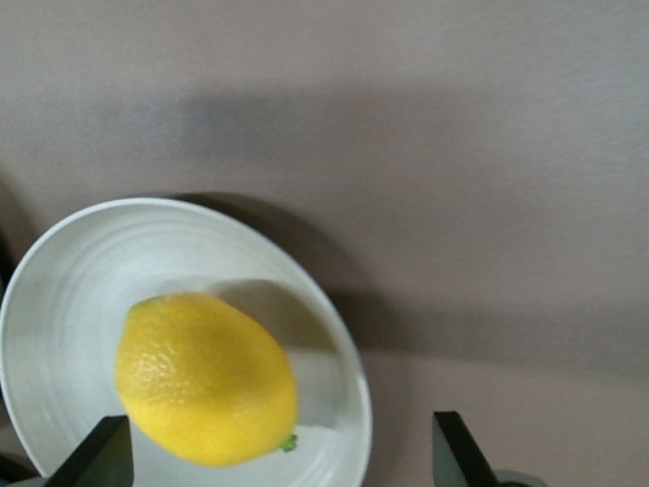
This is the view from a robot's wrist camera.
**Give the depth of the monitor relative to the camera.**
Not visible

**Estimate the camera's range to point (558, 156).**
20.2 centimetres

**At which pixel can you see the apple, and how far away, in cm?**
Not in the image

**Please tell me the depth of the yellow lemon as seen from the camera.**
19.4 centimetres

**I'm checking: point (35, 174) further than 60 centimetres from the camera?**
Nope

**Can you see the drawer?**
Nope

